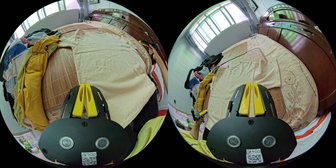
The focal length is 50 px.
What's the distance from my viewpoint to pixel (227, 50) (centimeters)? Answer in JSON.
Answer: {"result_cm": 99.0}
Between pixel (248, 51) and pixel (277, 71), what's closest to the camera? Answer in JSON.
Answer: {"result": "pixel (277, 71)"}
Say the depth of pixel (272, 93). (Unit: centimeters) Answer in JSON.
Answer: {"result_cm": 24.7}
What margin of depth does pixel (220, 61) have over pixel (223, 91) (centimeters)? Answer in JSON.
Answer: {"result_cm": 38.8}
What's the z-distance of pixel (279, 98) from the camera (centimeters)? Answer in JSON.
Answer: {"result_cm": 22.2}
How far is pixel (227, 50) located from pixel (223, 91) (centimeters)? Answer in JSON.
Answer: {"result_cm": 120.8}
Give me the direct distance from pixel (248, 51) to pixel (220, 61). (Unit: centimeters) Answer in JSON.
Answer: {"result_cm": 60.7}
